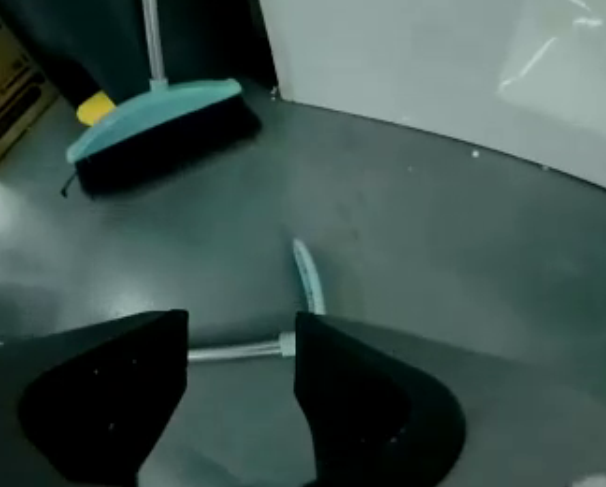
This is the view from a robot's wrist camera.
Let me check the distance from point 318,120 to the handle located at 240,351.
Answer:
about 0.304 metres
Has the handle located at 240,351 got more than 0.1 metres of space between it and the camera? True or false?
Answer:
true
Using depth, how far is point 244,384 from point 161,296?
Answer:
about 0.130 metres
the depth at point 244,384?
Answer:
about 0.257 metres
